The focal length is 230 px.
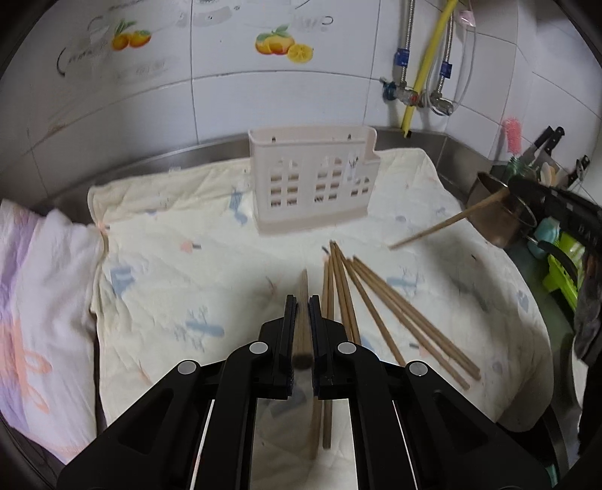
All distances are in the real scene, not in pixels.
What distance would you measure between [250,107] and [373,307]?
1.160ft

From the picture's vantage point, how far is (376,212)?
40.7cm

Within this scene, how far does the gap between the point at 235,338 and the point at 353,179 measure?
0.26 metres

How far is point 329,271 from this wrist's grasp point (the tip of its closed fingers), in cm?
17.2

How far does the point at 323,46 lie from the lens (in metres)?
0.29

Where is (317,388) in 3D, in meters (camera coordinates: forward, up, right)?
(0.063, -0.046, 0.005)

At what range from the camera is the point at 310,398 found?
18.9 cm

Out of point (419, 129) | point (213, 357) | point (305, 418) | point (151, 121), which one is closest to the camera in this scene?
point (305, 418)

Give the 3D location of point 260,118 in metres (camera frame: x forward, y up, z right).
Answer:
(0.352, 0.213, -0.074)

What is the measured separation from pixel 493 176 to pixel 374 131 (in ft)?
1.26

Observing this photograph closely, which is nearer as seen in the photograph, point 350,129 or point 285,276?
point 285,276

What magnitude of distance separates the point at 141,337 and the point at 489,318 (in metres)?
0.47

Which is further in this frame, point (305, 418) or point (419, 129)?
point (419, 129)

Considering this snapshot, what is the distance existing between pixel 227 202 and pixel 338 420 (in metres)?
0.35

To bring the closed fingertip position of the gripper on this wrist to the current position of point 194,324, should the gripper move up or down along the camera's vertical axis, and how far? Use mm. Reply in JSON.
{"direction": "down", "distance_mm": 57}

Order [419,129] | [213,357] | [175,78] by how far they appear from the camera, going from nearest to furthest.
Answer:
[213,357]
[175,78]
[419,129]

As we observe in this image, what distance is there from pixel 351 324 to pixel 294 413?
0.12 m

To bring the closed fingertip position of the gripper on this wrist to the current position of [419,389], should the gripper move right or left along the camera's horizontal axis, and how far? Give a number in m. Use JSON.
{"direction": "right", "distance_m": 0.033}

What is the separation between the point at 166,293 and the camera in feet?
0.83

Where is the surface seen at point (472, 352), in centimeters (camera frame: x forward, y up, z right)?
(21.6, -14.0, 21.9)

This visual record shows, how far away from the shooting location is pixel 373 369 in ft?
0.20

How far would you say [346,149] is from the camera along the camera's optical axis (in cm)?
28.0

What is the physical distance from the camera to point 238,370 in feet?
0.20

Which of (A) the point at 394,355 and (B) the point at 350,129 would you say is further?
(B) the point at 350,129

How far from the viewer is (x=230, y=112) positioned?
1.062ft

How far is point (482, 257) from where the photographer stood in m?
0.34

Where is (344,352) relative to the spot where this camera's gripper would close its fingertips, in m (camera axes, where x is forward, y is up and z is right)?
(-0.059, -0.002, 0.014)
